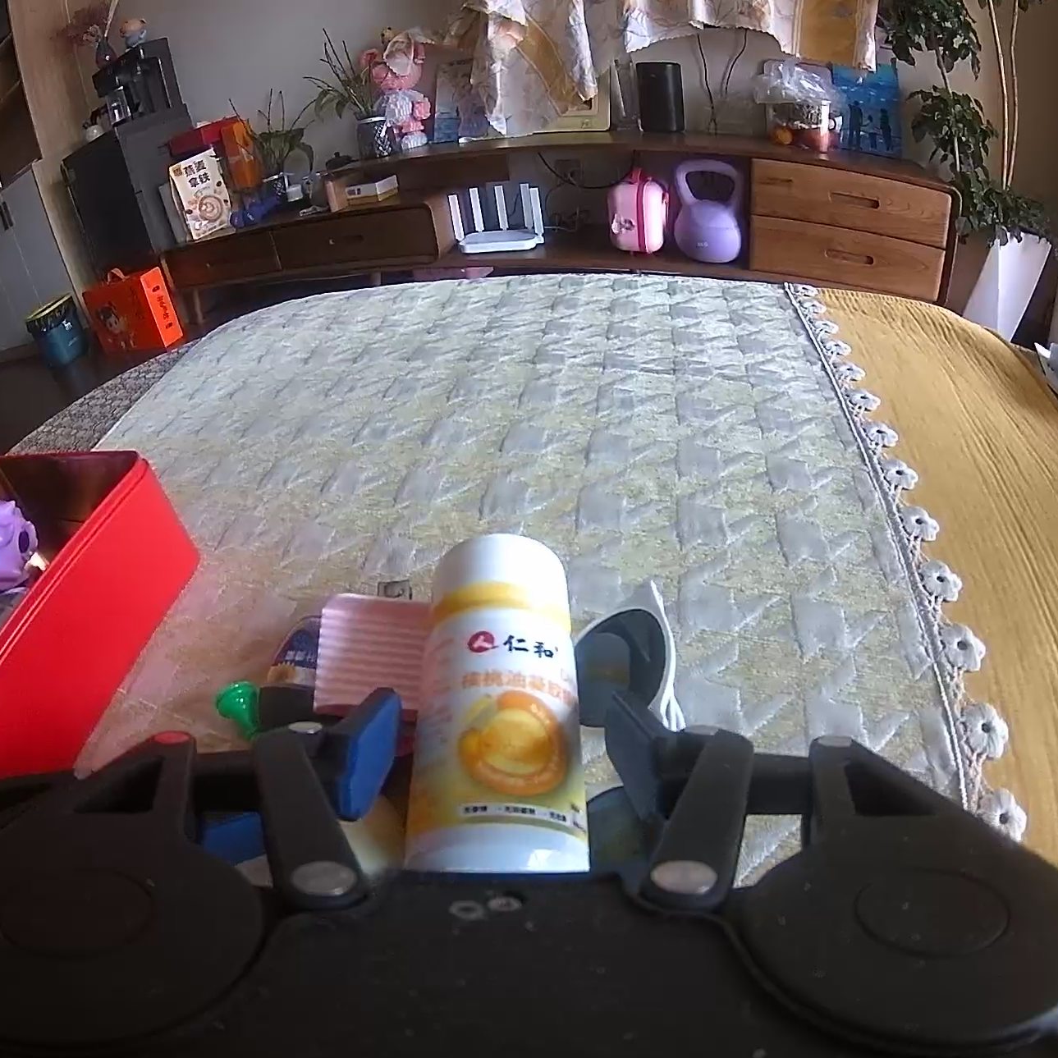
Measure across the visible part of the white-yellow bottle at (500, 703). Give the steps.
Physical size ≈ 4.0 cm
Edges: (423, 703), (576, 703)
Size in the image = 576 - 423 = 153 px
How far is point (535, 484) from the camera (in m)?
0.278
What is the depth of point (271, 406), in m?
0.375
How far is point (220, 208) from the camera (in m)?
1.776
